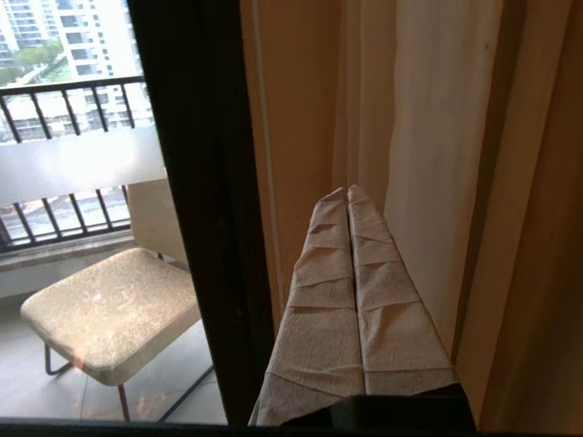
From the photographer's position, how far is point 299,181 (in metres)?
0.49

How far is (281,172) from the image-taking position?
48.8cm

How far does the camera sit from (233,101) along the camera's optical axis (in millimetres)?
477

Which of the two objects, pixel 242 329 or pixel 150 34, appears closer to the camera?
pixel 150 34

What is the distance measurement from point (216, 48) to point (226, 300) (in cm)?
36.2

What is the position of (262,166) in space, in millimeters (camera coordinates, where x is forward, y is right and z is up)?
(498, -35, 64)

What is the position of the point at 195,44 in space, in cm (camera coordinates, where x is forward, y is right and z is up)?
(45.5, -10.8, 19.9)

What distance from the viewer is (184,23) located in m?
0.45

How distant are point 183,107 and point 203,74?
4.7 centimetres

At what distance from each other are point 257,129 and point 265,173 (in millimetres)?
56

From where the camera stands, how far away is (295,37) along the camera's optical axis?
0.43 m

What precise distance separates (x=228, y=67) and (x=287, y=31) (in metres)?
0.08

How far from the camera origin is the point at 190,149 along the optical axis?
0.51 meters

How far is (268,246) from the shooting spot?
21.74 inches

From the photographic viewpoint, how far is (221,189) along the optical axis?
53.3cm

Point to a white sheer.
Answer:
[438,151]
